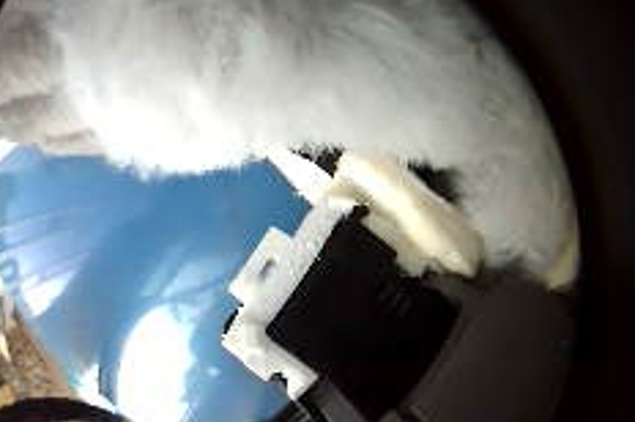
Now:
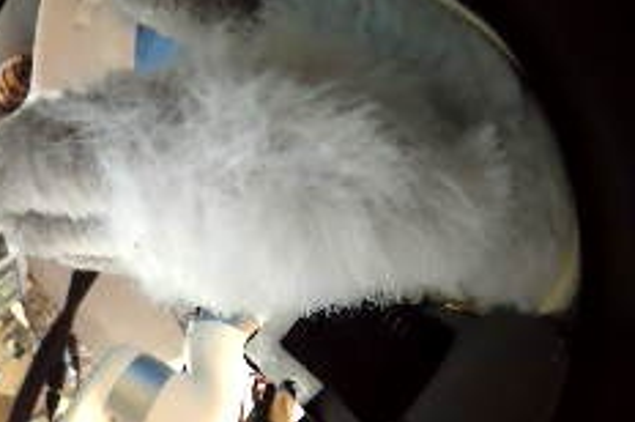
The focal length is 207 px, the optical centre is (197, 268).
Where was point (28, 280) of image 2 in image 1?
[13, 319]
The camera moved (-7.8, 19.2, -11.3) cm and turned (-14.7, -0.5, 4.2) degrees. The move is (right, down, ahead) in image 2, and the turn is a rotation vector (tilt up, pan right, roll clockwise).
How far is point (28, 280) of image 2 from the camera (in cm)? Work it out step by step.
Match in image 1: (13, 319)
Lens distortion: too large to triangulate
Depth by eye: about 365.0 cm
